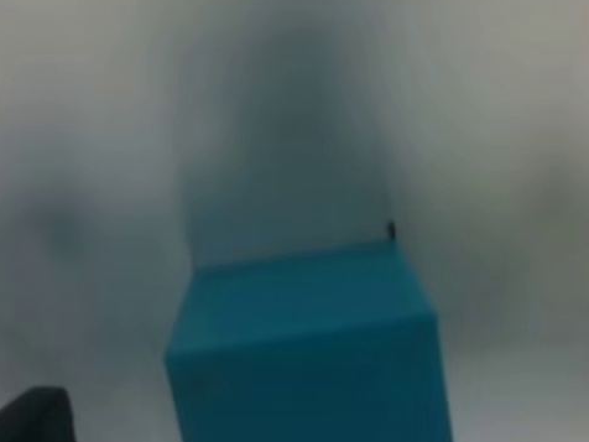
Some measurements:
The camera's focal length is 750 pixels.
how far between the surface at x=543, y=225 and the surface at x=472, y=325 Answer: I get 1.0 in.
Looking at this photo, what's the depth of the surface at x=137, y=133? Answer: I'd estimate 5.7 in.
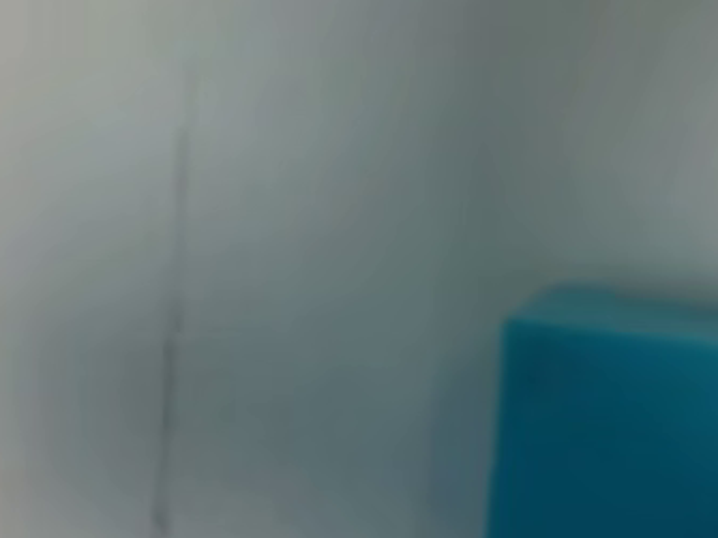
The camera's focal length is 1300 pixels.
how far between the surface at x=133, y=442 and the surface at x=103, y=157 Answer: I get 1.8 in.
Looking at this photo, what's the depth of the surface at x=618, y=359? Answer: I'd estimate 6.2 in.
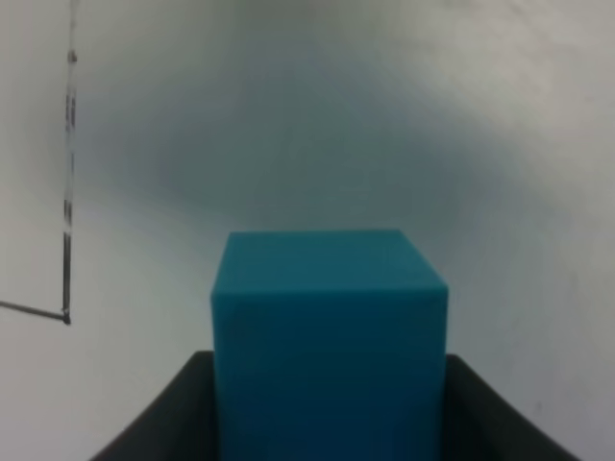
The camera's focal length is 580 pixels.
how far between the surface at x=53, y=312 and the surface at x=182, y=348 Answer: I get 2.0 in.
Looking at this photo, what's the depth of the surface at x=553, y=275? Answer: I'd estimate 7.7 in.
